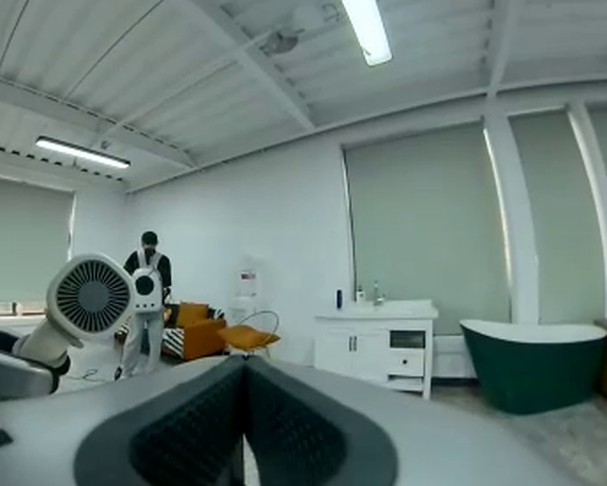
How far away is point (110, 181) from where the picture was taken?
13.262ft

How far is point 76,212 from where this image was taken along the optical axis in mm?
3525

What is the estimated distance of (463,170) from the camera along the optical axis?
98.82 inches

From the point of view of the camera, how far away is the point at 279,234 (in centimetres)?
312.4

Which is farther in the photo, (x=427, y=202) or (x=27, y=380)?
(x=427, y=202)

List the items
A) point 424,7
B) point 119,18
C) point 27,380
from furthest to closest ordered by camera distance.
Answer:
1. point 424,7
2. point 119,18
3. point 27,380

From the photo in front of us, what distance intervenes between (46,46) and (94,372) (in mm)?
3220

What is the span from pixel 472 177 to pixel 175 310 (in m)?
3.999

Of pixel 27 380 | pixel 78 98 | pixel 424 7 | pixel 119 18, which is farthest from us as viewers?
pixel 78 98

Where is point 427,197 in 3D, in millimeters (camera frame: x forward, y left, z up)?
(2632, -1260, 446)

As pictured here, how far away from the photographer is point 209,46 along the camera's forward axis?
1.639 m

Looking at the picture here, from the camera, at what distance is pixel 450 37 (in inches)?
68.89

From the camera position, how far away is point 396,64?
2.088 metres

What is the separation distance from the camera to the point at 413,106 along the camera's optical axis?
243.4 cm

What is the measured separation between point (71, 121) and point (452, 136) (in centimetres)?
395.3

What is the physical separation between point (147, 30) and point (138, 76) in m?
0.558

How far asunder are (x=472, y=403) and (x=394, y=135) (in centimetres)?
259.5

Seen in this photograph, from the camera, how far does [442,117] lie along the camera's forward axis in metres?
2.542

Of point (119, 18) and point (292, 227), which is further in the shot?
point (292, 227)

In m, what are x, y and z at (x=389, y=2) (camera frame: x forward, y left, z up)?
(1.431, -0.661, 1.592)

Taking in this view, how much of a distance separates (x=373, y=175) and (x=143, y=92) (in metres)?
2.492

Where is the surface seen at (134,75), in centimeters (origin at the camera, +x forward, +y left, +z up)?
(174.2, 139.3, 146.3)

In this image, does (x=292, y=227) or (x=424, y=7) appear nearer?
(x=424, y=7)
